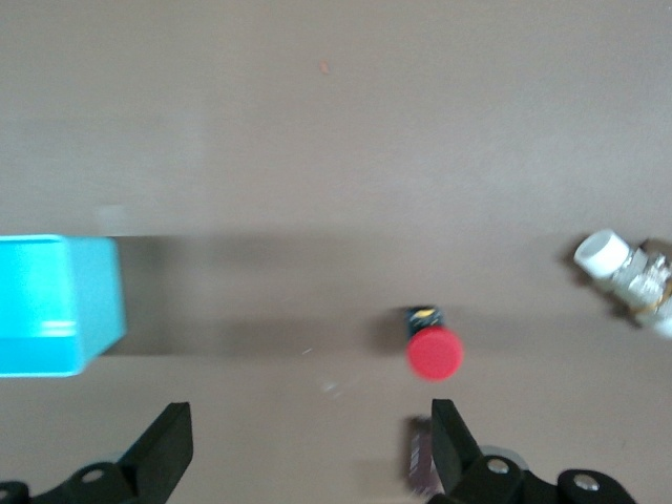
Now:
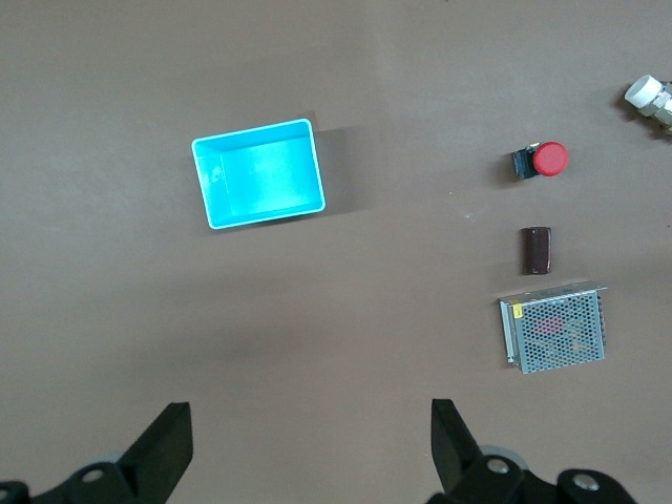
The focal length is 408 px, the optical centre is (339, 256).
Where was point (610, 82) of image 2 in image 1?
[558, 227]
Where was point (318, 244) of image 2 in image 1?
[107, 393]
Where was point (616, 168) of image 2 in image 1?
[553, 352]
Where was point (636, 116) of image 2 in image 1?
[590, 282]
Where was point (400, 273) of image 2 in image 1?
[221, 451]
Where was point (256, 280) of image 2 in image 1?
[14, 430]
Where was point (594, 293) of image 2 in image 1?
out of view
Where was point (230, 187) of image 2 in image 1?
out of view
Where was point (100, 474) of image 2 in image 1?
on the gripper
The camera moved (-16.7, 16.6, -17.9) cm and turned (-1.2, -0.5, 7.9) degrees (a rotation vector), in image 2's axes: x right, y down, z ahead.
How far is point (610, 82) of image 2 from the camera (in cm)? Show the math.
Match in image 1: (558, 227)
Lens distortion: small
Corrected for the turn = (558, 227) rotated by (1.2, 0.5, -7.9) degrees = (556, 188)
Shift in y = 188 - 82 = 106 px
Pixels from centre = 188 - 256 = -68 px
Depth = (focal length × move down - pixels from centre × move ahead) / shift = (408 × 16.6 - (-68) × (-17.9)) / 106 = (6772.8 - 1217.2) / 106 = 5555.6 / 106 = 52.4 cm
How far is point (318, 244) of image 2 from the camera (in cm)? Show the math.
Match in image 1: (107, 393)
Lens distortion: small
Corrected for the turn = (107, 393) rotated by (1.2, 0.5, -7.9) degrees = (134, 413)
Shift in x = 134 - 318 = -184 px
Pixels from centre = 134 - 339 = -205 px
Depth = (focal length × move right - pixels from centre × move ahead) / shift = (408 × (-16.7) - (-205) × (-17.9)) / (-184) = (-6813.6 - 3669.5) / (-184) = -10483.1 / (-184) = 57.0 cm
